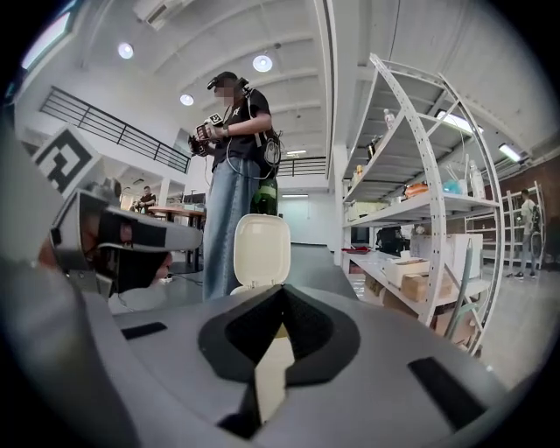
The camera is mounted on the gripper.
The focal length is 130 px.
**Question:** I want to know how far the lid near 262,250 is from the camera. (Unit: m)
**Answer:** About 0.42 m

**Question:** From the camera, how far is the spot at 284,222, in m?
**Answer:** About 0.46 m

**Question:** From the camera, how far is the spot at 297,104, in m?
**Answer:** About 3.99 m

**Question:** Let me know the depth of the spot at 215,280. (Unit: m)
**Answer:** About 0.55 m

